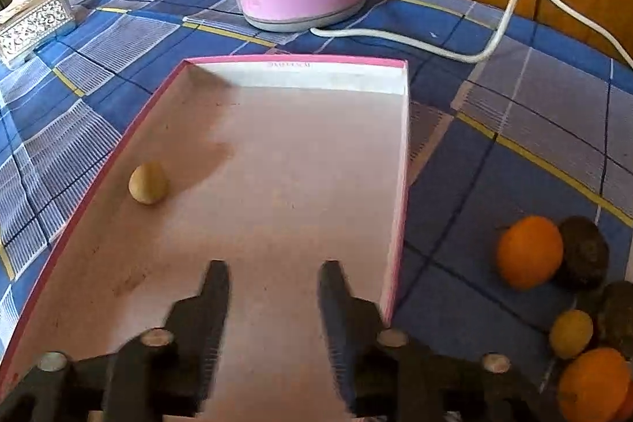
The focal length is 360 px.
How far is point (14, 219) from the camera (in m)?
0.245
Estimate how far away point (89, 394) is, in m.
0.061
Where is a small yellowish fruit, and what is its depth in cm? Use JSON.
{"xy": [148, 185], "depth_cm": 21.2}
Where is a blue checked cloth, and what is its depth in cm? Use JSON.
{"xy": [548, 128], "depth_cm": 20.4}
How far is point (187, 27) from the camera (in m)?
0.399
